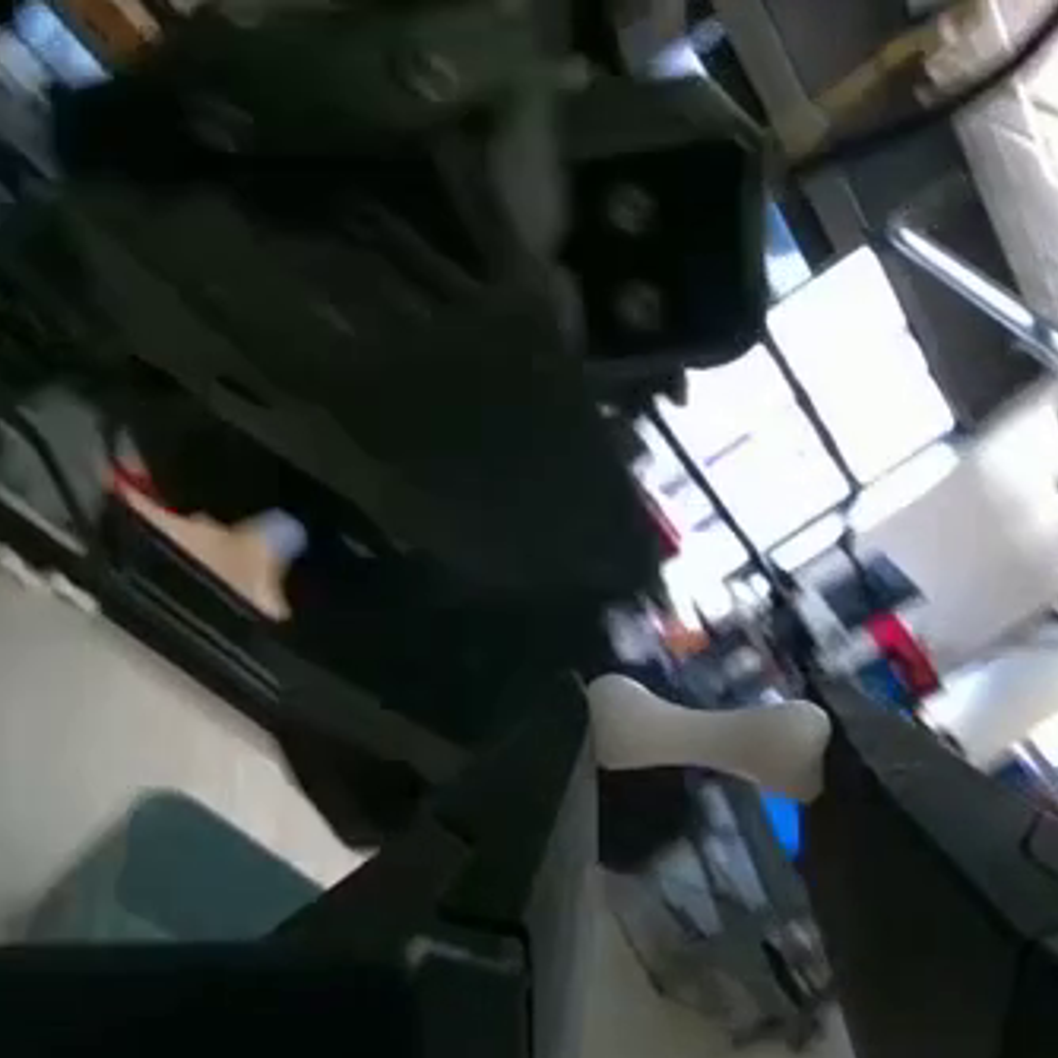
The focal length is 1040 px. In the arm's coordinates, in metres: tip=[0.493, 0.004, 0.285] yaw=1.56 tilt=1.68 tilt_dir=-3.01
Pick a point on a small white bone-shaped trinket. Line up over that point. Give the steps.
Small white bone-shaped trinket: pixel (714, 736)
Where the gripper would land: left of the picture
Error right in the picture ≈ -0.005 m (measured parallel to the ground, though from here the point appears right of the landing spot)
Error up in the picture ≈ -0.009 m
Picture right, in the arm's axes = (cos(yaw), sin(yaw)) = (cos(1.56), sin(1.56)) = (0.011, 1.000)
Picture up, in the arm's axes = (-sin(yaw), cos(yaw)) = (-1.000, 0.011)
Move = error right × picture right + error up × picture up = -0.005 × (0.011, 1.000) + (-0.009) × (-1.000, 0.011) = (0.009, -0.005) m
Target = tip + move = (0.493, 0.004) + (0.009, -0.005) = (0.502, -0.001) m
Length of the move = √(0.009² + (-0.005)²) = 0.010 m
Lined up already (within 0.02 m)? 0.010 < 0.02, so yes
